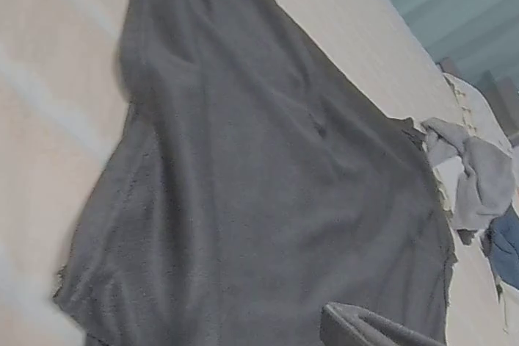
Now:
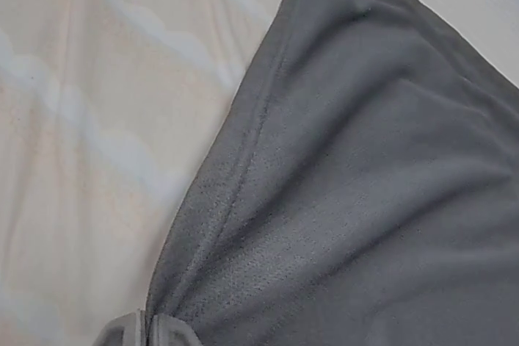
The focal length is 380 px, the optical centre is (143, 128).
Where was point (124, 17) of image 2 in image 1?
out of view
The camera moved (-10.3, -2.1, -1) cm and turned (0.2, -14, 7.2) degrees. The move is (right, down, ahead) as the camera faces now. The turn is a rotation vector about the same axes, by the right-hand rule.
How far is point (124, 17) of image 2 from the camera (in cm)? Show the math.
Match in image 1: out of view, so can't triangulate
Depth: about 19.6 cm
